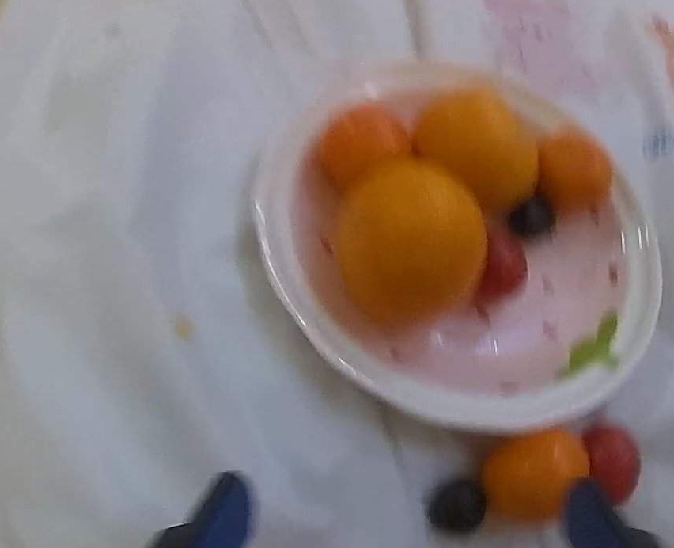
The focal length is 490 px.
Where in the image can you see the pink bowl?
(638, 289)

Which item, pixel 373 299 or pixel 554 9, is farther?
pixel 554 9

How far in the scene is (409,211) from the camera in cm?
17.0

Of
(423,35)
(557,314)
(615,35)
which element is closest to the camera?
(557,314)

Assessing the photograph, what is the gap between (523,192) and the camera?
21.0 centimetres

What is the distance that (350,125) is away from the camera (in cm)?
20.5

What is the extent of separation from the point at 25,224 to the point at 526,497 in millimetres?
233

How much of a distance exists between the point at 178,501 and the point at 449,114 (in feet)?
0.62

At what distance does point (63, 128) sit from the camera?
8.17 inches

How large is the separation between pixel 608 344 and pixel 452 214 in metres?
0.10

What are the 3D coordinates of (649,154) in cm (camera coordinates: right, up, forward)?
(19.7, 8.7, 26.4)

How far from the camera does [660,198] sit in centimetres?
24.9

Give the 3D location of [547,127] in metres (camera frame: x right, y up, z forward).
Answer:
(0.114, 0.086, 0.248)

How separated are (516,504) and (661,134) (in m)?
0.26

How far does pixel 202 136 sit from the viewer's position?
0.22m

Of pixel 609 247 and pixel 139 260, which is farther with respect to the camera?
pixel 609 247

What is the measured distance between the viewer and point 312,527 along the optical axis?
15.8 centimetres

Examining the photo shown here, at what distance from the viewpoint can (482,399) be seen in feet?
0.58
